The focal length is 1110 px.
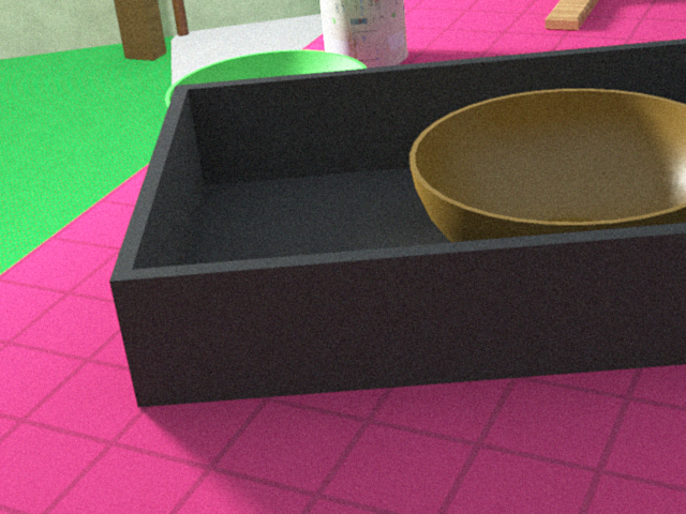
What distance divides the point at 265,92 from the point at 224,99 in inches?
1.10

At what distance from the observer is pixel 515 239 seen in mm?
527

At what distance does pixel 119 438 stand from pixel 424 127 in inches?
12.81

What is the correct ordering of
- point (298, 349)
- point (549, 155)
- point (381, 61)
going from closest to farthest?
point (298, 349)
point (549, 155)
point (381, 61)

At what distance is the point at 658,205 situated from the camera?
664 millimetres

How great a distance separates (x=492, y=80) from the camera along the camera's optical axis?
0.745 metres

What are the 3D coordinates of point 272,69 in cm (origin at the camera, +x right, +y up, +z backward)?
(-5.8, 15.5, -91.9)

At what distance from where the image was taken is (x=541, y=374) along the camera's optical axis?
55.7 centimetres

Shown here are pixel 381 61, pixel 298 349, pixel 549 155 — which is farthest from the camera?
pixel 381 61

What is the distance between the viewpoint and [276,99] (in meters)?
0.750

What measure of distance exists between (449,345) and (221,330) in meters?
0.112

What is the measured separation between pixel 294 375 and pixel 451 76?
0.909 ft

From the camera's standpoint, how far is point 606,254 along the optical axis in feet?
1.716

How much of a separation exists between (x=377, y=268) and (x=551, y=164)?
0.724 ft

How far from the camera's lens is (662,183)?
668 mm

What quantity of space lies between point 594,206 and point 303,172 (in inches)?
8.05

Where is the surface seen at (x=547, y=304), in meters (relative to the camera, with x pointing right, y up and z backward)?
(0.098, -0.023, -0.536)

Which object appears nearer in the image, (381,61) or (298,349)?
(298,349)

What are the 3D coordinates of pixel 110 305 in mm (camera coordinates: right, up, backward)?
(-137, -29, -655)

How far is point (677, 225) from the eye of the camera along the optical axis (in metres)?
0.525

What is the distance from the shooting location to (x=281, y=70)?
36.15 inches
